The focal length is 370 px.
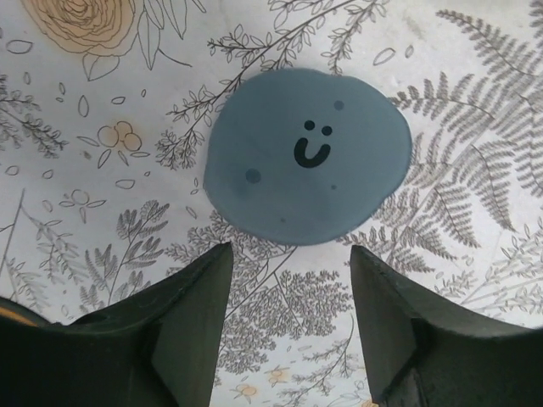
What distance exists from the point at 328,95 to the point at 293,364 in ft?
0.581

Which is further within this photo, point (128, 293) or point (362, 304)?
point (128, 293)

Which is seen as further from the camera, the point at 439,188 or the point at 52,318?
the point at 52,318

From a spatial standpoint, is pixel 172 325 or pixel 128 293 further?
pixel 128 293

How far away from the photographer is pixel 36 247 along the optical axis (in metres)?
0.193

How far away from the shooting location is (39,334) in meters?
0.043

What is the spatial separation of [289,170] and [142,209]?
0.073 meters

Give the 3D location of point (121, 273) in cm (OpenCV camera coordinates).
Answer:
(-8.0, 3.8, 20.0)

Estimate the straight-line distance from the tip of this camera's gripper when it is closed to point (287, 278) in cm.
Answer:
5.1

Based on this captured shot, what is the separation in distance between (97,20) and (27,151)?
6.8cm

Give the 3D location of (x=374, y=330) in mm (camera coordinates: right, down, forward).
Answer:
(31, 38, 106)

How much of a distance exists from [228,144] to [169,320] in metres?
0.091

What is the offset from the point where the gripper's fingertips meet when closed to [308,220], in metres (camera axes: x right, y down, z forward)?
(0.010, -0.012, 0.024)

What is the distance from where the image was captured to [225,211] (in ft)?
0.571

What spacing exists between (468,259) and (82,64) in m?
0.196

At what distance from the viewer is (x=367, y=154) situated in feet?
0.500

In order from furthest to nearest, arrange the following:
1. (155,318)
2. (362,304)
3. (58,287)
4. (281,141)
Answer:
(58,287) → (281,141) → (362,304) → (155,318)

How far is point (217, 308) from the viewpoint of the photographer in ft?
0.409

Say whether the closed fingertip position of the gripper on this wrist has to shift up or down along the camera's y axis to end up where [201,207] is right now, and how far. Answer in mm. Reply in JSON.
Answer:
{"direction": "up", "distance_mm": 18}

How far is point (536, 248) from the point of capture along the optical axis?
0.177m

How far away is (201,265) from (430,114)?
10.6 cm

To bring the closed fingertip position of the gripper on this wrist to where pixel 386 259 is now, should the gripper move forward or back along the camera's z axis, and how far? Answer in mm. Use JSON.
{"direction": "forward", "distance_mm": 37}

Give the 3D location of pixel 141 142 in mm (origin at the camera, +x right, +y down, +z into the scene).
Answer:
(-55, -26, 158)

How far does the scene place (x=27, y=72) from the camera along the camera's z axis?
14.5cm

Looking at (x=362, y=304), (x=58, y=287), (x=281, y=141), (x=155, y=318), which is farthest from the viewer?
(x=58, y=287)

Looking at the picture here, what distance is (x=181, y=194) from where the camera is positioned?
171mm

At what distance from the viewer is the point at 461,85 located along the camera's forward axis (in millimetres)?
136
